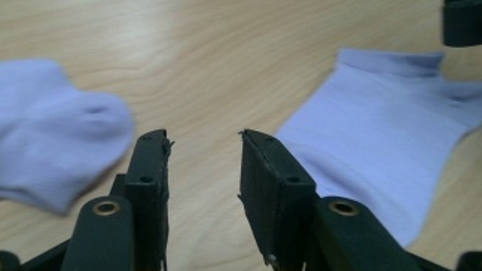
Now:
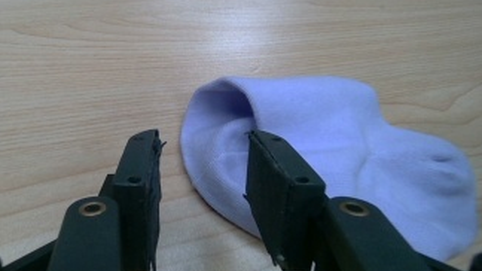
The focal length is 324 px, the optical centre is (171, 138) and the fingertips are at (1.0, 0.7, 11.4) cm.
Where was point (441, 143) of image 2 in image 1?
[105, 97]
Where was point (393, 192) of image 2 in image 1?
[46, 148]
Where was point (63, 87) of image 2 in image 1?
out of view
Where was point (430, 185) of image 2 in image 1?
[84, 134]
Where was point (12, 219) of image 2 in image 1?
out of view
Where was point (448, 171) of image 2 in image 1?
[98, 119]
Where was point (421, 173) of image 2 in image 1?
[77, 126]
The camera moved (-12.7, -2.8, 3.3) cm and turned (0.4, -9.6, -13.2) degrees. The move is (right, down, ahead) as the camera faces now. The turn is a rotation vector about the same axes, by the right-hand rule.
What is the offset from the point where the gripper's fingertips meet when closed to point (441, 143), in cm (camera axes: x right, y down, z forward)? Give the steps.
Match in image 1: (105, 97)
Lens distortion: small
With the camera's turn undone = (105, 97) rotated by (-0.4, 9.6, 13.2) degrees = (170, 92)
Shift in x = 170 − 441 = -271 px
Pixels from centre = 170 − 171 = -1 px
Depth = (focal length × move right − pixels from centre × move ahead) ÷ shift = (324 × (-12.7) − (-1) × 3.3) ÷ (-271) = (-4114.8 − (-3.3)) ÷ (-271) = -4111.5 ÷ (-271) = 15.2 cm
Right of the camera = (x − centre x) × depth ÷ focal length = (441 − 171) × 15.2 ÷ 324 = 12.7 cm
Down from the camera = (y − centre y) × depth ÷ focal length = (143 − 138) × 15.2 ÷ 324 = 0.2 cm
From the fingertips = (right, down, depth) − fingertips = (12.7, 0.2, 15.2) − (1.0, 0.7, 11.4) = (11.7, -0.5, 3.8) cm
Between the fingers? no
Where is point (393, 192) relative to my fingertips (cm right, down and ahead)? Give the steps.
Match in image 1: (46, 148)
Lens distortion: small
With the camera's turn undone = (46, 148) rotated by (-0.4, 9.6, 13.2) degrees = (105, 128)
Shift in x = 105 − 393 = -288 px
Pixels from centre = 105 − 171 = -66 px
Depth = (focal length × move right − pixels from centre × move ahead) ÷ shift = (324 × (-12.7) − (-66) × 3.3) ÷ (-288) = (-4114.8 − (-217.8)) ÷ (-288) = -3897 ÷ (-288) = 13.5 cm
Right of the camera ≈ 9.4 cm
Down from the camera ≈ 2.3 cm
From the fingertips = (right, down, depth) − fingertips = (9.4, 2.3, 13.5) − (1.0, 0.7, 11.4) = (8.4, 1.6, 2.1) cm
Between the fingers? no
